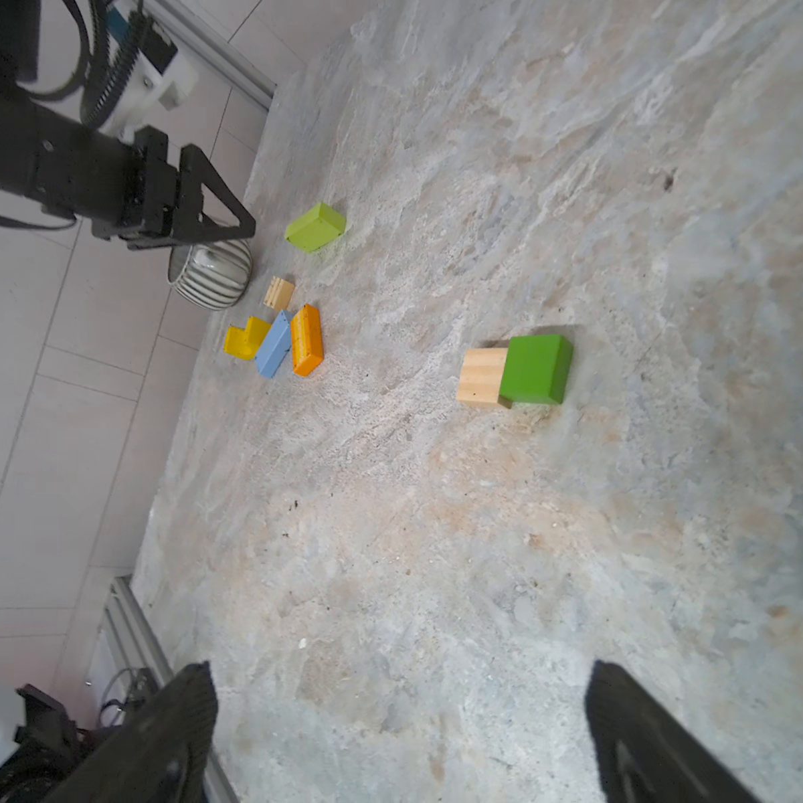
> In comparison to the green block at pixel (x=320, y=224), how is the green cube at pixel (x=539, y=358) placed relative to the camera: closer or farther?
Closer
> Which way must the green cube at pixel (x=539, y=358) move to reach the green block at pixel (x=320, y=224), left or right?
Left
> If someone slid the green block at pixel (x=320, y=224) over to the green cube at pixel (x=539, y=358), would it travel up or down in the frame?
Down
